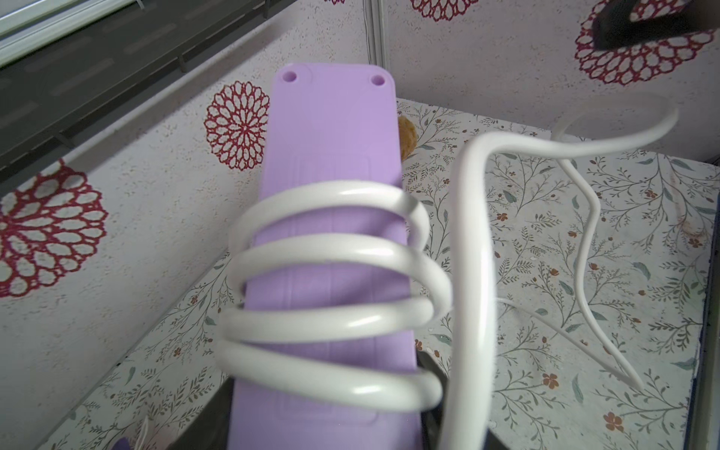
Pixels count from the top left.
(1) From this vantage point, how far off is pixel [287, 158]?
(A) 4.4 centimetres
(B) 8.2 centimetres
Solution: B
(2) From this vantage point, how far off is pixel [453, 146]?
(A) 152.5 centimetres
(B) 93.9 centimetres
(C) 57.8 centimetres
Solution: C
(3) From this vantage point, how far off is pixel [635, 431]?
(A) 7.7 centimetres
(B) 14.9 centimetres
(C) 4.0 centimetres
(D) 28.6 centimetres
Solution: D
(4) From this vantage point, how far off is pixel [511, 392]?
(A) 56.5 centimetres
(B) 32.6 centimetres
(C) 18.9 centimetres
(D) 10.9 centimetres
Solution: B
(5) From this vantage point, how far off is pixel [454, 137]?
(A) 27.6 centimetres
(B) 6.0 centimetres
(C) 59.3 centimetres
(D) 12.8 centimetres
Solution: C
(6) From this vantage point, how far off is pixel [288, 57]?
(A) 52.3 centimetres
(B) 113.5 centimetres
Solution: A
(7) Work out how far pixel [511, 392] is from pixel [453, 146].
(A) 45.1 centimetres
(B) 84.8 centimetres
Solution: A
